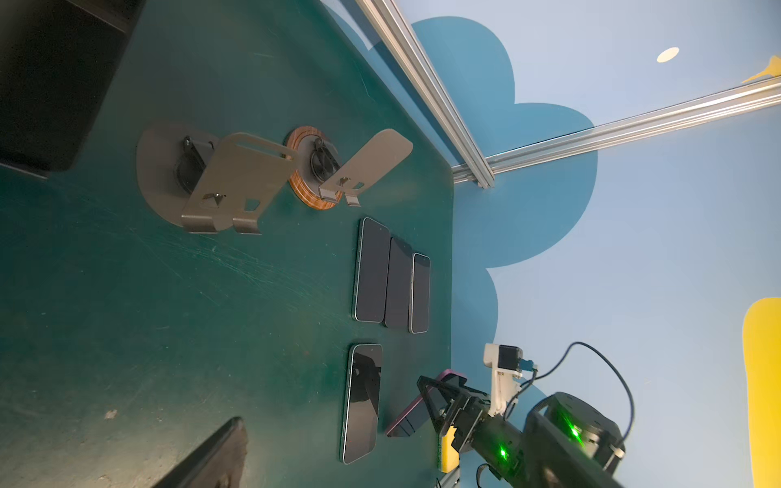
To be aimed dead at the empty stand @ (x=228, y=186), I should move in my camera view up.
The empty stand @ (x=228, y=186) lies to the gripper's left.
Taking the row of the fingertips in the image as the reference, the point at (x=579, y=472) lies below it.
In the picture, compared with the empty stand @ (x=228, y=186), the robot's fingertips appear lower.
